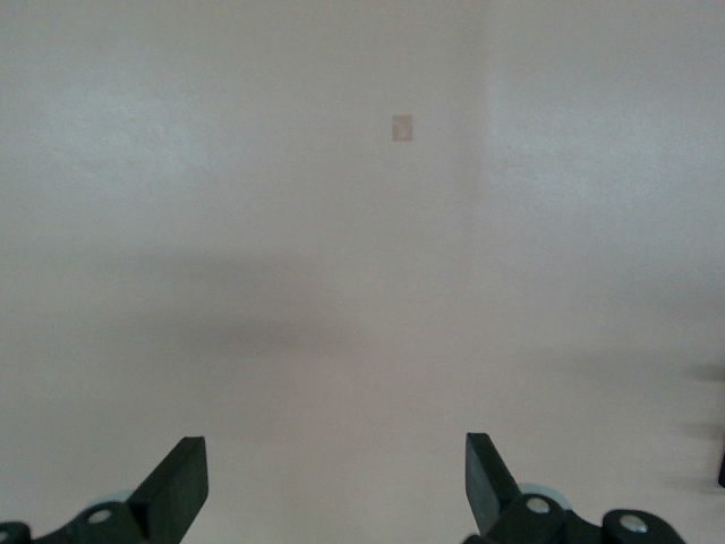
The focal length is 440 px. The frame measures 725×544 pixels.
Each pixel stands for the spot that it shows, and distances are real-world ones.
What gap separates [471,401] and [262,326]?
287 millimetres

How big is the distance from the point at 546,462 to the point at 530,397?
0.311ft

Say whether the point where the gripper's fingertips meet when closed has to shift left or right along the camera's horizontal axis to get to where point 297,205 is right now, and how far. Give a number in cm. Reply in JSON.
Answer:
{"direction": "left", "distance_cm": 7.4}

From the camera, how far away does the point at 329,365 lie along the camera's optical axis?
570mm

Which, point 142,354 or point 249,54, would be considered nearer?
point 249,54

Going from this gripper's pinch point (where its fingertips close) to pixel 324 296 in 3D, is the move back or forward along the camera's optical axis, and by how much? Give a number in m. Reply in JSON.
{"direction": "forward", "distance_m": 0.391}

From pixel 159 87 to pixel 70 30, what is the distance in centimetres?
12.4

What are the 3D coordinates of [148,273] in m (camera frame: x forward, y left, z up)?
(0.566, 0.281, 0.004)

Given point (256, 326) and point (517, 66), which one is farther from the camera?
point (256, 326)

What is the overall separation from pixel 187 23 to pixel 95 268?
32.6 centimetres

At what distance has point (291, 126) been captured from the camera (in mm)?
524

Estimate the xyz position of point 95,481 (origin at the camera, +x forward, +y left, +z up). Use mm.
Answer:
(621, 386, -291)

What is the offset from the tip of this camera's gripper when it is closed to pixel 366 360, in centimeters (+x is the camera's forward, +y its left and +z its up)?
(40.1, -1.1, -4.6)

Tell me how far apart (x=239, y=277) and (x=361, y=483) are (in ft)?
1.057

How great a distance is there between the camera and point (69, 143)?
545 millimetres

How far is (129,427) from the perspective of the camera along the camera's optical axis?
0.604m

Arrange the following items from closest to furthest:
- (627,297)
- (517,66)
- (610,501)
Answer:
1. (517,66)
2. (627,297)
3. (610,501)

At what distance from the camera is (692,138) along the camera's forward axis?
0.497m

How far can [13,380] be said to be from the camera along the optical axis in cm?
60.4

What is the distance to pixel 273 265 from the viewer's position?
1.816ft

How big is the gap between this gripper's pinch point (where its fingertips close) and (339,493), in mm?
494

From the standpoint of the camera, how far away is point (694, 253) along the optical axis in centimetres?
51.7

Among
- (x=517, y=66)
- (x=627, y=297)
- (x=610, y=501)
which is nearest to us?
(x=517, y=66)

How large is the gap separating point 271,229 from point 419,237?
0.184m

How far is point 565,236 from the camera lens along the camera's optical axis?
52.4 centimetres

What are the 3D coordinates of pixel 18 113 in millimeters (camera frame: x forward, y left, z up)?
(543, 433, 203)

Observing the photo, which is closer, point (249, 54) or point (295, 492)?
point (249, 54)
